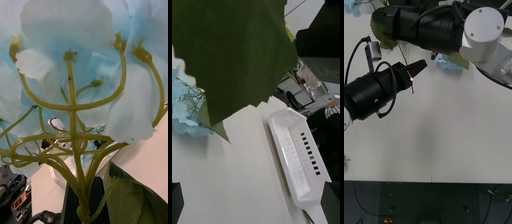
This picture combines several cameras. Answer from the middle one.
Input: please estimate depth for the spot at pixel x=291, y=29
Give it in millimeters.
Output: 2353
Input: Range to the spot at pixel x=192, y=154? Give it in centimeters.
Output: 33.3
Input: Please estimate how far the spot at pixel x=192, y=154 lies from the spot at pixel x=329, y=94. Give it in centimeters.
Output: 377.5
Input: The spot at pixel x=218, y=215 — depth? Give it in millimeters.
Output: 322
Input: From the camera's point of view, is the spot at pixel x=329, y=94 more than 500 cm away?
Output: no
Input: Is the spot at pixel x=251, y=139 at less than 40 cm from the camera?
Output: no
